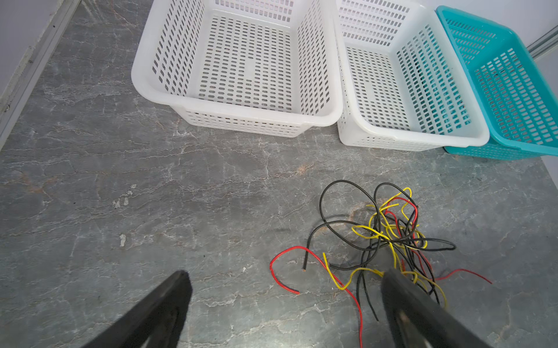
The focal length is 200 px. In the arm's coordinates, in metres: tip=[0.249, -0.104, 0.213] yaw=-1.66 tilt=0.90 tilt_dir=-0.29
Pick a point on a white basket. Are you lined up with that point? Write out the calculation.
White basket: pixel (225, 56)
Spot straight below the gripper: (245, 271)
Offset right in the picture ≈ -0.064 m
Offset up in the picture ≈ 0.362 m
Picture right, in the arm's axes = (cos(yaw), sin(yaw)) = (cos(-1.66), sin(-1.66)) = (-0.089, -0.996)
Picture up, in the arm's axes = (-sin(yaw), cos(yaw)) = (0.996, -0.089)
Move = offset right × picture right + offset up × picture up = -0.064 × (-0.089, -0.996) + 0.362 × (0.996, -0.089) = (0.366, 0.032) m
Goal = tip + move = (0.249, -0.104) + (0.366, 0.032) = (0.615, -0.072) m
Length of the move = √(0.366² + 0.032²) = 0.367 m
Lined up (within 0.02 m)? 0.367 ≥ 0.02, so no
